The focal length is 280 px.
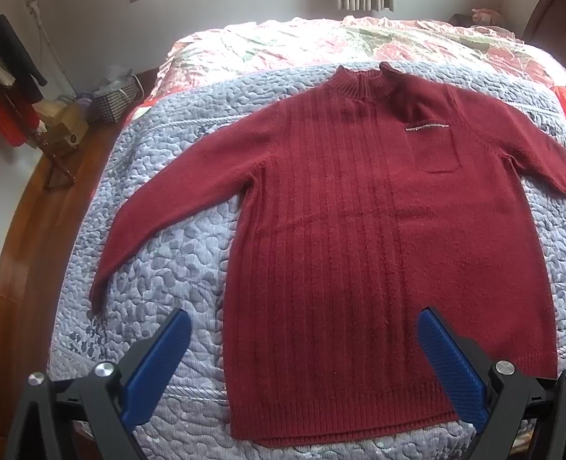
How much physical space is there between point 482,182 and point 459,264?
153 mm

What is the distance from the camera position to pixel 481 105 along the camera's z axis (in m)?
0.406

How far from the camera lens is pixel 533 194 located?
1.134ft

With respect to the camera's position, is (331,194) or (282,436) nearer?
(282,436)

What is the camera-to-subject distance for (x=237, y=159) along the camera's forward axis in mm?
470

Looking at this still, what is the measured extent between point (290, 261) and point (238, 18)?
1.888 meters

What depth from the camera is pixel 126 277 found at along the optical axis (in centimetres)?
39.2

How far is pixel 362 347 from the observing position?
308 millimetres

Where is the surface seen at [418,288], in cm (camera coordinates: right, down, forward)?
(17.0, 7.5, 32.1)

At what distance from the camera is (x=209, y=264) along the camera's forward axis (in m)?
0.375

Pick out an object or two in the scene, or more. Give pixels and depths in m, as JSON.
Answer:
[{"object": "dark red knit sweater", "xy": [373, 237], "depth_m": 0.360}, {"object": "grey quilted bedspread", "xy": [157, 260], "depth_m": 0.377}, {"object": "floral cover", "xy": [327, 44], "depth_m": 1.004}, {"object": "basket", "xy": [116, 95], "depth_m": 1.714}]

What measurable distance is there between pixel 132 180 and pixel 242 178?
25.0 centimetres

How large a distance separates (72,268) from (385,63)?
2.684ft

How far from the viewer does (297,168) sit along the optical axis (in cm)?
44.3

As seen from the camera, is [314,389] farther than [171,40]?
No

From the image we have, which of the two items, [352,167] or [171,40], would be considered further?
[171,40]

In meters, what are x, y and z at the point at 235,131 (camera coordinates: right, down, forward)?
(-0.089, -0.179, 0.491)

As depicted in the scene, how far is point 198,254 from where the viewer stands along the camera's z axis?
15.06 inches
